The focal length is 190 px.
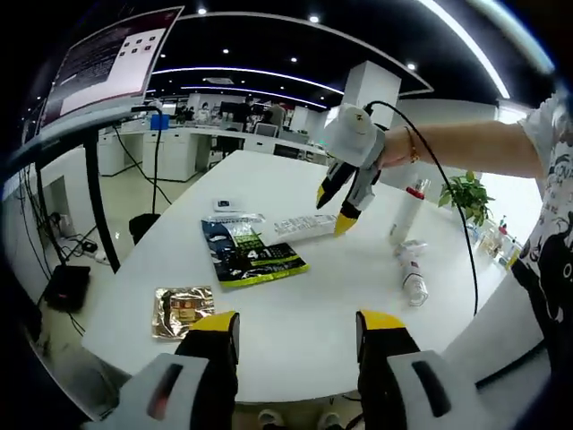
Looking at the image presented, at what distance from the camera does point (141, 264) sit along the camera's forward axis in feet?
0.556

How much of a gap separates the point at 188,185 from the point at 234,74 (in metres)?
3.732

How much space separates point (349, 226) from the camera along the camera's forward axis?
30.0 cm

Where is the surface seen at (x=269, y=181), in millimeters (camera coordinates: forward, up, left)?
(565, 140, 79)

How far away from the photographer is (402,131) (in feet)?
0.727

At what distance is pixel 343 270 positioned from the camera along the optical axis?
265mm

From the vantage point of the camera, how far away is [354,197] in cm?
27.5

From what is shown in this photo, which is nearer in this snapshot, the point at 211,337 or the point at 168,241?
the point at 211,337

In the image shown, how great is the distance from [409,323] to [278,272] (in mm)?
187

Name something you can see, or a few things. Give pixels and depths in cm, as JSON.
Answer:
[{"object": "standing bottle", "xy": [406, 213], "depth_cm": 34.8}, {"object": "small packet", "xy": [182, 309], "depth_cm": 14.5}, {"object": "sachet", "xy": [250, 255], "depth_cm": 24.1}]

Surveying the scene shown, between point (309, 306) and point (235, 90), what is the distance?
6060mm

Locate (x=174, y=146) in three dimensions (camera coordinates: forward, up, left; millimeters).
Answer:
(1960, 1066, 1596)

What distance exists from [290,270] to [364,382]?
0.588ft

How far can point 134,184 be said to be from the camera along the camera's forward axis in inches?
73.05

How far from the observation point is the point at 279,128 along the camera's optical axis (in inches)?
127.49

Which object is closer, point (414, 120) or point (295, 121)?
point (414, 120)

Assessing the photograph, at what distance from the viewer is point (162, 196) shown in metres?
1.749

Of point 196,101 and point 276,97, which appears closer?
point 196,101
